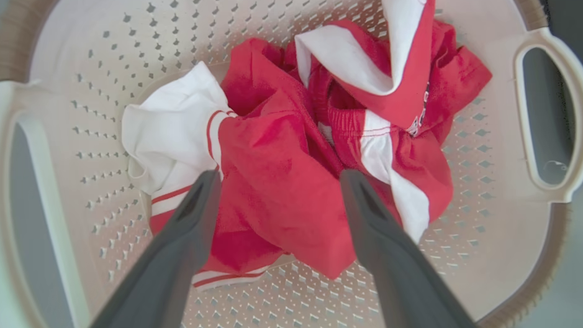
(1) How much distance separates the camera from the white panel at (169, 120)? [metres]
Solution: about 0.192 m
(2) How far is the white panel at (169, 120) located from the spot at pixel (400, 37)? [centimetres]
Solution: about 14.3 cm
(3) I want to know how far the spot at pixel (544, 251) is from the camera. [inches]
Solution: about 7.1 in
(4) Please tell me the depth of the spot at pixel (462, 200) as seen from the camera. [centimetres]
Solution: about 22.3 cm
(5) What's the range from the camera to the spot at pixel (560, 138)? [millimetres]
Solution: about 362 mm
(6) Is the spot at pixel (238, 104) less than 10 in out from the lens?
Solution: yes
